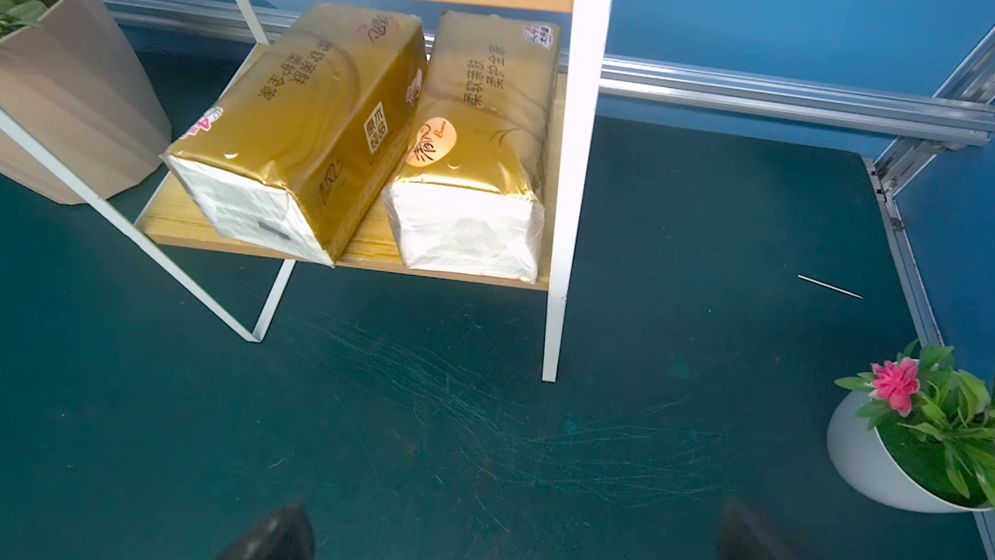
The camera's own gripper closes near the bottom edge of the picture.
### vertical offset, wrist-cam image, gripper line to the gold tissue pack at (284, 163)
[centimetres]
up 3.8

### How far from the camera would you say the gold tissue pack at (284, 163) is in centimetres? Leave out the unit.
23.2

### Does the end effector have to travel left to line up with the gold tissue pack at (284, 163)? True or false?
true

